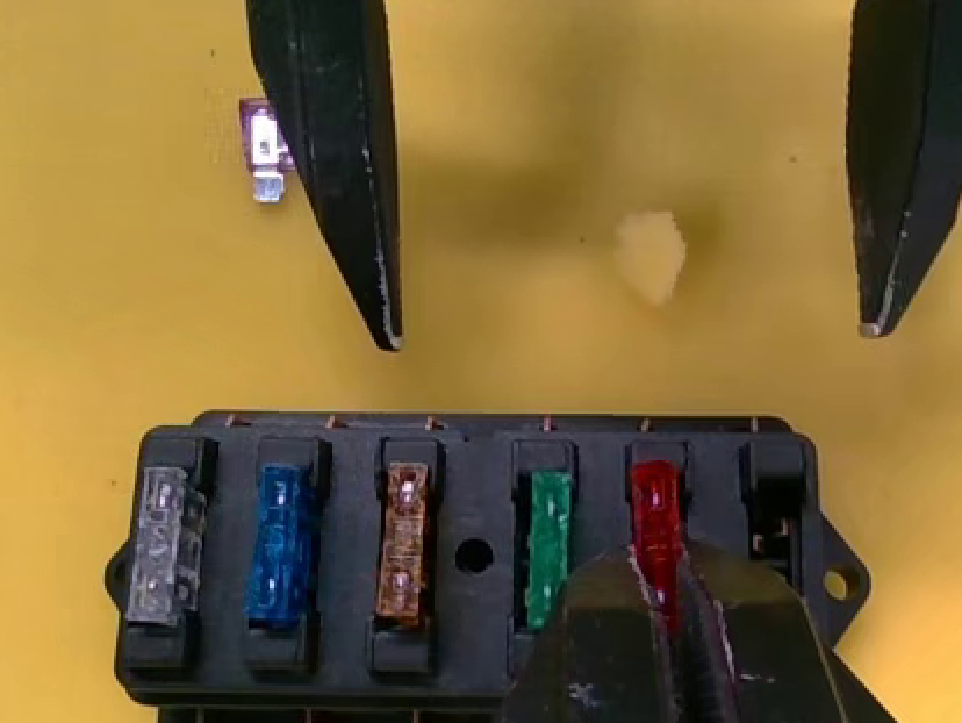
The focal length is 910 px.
Q: What distance separates the purple fuse at (268, 159) from the camera, in centimetres? Number only.
A: 16.1
Q: how long is the blue fuse at (284, 561) actually, not in the image
[centimetres] Number only.
A: 2.1
Q: To pick up the pale crumb at (651, 242), how wide is it across, in centimetres? Number only.
A: 1.2
